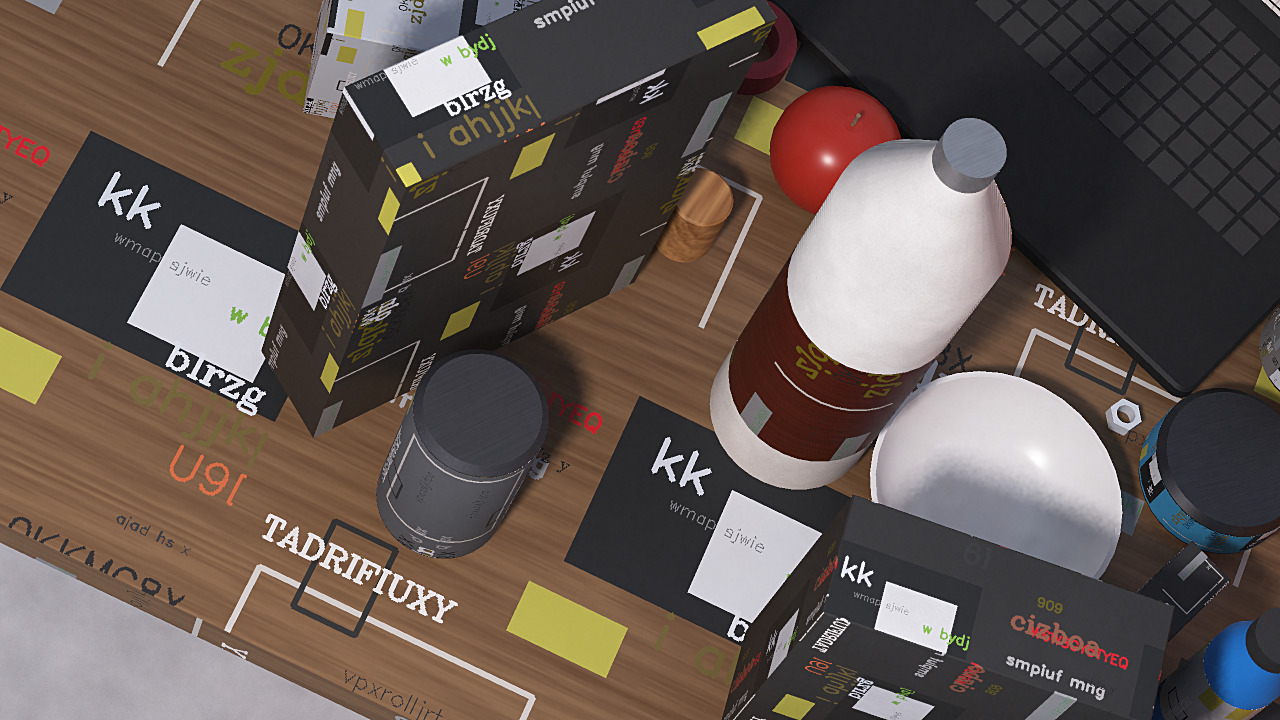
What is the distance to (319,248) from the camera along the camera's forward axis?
5.200 ft

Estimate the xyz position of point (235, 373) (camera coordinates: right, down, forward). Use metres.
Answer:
(-0.206, 0.007, 1.721)

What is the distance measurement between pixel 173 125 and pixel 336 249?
0.239 metres

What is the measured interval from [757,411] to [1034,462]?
0.572ft

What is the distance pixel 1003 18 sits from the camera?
1898 mm

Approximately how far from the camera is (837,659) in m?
1.567

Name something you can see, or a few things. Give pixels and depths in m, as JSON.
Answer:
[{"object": "bottle", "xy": [864, 305], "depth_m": 1.572}, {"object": "bowl", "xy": [1002, 469], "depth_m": 1.794}]

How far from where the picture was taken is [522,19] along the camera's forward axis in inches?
59.10

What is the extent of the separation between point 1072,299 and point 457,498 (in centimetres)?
40.4

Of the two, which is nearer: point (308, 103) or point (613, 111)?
point (613, 111)

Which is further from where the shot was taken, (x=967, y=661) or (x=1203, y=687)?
(x=1203, y=687)

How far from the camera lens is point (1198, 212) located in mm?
1875

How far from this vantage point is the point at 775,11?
6.094 feet

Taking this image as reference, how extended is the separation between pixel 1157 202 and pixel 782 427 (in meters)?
0.299

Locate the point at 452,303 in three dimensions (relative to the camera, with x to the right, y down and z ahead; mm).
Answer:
(-91, -28, 1644)

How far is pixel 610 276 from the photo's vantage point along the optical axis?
5.762 feet

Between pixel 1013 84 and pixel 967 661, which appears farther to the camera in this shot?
pixel 1013 84

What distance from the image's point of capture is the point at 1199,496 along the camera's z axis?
177.9 cm
